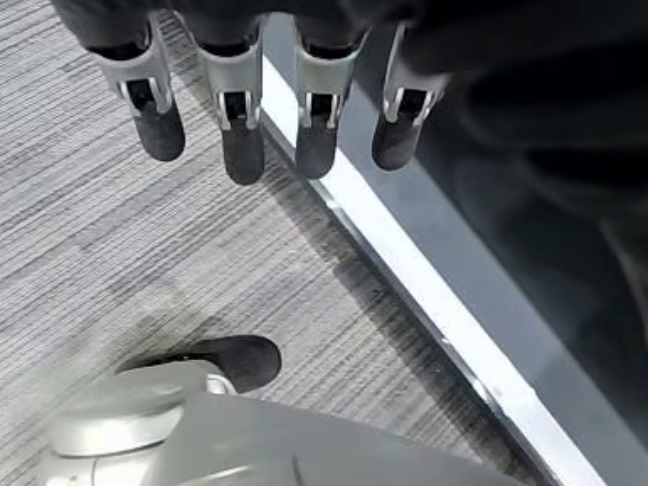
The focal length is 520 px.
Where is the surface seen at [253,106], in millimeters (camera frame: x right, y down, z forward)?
(-21, -40, 153)

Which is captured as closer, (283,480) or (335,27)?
(335,27)

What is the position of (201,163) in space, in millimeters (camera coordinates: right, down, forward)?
(-137, -88, 572)

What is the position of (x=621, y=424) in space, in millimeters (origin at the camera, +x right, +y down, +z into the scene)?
(268, 165, 509)

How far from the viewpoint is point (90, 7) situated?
0.082 m

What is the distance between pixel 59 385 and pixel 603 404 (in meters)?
0.512

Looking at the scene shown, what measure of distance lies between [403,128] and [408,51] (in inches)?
3.34

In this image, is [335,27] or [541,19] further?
[335,27]

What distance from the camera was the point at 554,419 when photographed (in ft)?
1.623

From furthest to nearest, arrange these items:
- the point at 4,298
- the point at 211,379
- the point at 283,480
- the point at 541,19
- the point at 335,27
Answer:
the point at 4,298 > the point at 211,379 > the point at 283,480 > the point at 335,27 > the point at 541,19

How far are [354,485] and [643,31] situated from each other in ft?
0.442

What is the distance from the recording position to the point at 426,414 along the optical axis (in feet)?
1.963

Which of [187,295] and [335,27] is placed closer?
[335,27]

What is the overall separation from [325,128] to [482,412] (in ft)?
1.740

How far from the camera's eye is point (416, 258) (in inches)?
19.16

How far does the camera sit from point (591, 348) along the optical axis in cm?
51.0

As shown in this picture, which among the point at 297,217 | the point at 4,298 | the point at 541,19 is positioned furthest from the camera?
the point at 297,217

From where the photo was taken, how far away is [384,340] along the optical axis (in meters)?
0.599

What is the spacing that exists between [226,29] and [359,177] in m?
0.385

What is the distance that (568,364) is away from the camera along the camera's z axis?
0.503m

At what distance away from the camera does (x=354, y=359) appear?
587mm

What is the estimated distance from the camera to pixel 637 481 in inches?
19.95

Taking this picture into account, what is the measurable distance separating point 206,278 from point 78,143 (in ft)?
0.646
